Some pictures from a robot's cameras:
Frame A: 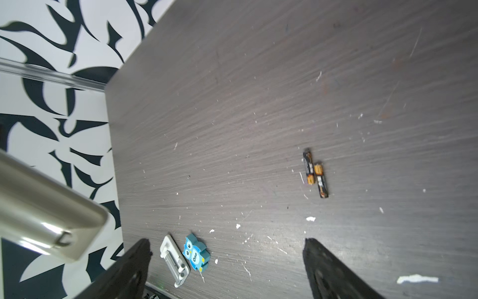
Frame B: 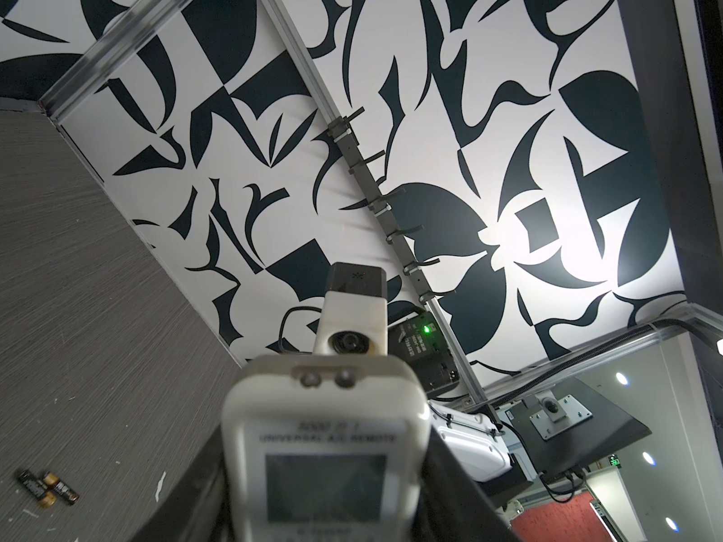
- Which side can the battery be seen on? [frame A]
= right
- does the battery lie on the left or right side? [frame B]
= left
